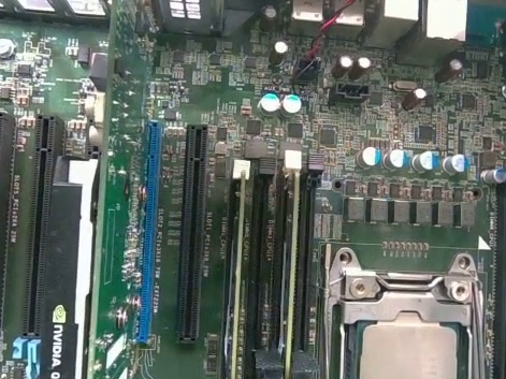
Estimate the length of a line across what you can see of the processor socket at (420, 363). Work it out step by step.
True size ~ 4.4 cm
Endpoints: (360, 363), (457, 363)
Apparent size = 457 - 360 = 97 px
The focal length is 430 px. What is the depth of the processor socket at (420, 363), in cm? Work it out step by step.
Distance = focal length * true size / apparent size = 430 * 4.4 / 97 = 19.5 cm
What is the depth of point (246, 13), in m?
0.192
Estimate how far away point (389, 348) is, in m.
0.183
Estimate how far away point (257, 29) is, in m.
0.191
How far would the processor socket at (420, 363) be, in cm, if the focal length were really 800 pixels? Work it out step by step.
Distance = focal length * true size / apparent size = 800 * 4.4 / 97 = 36.3 cm
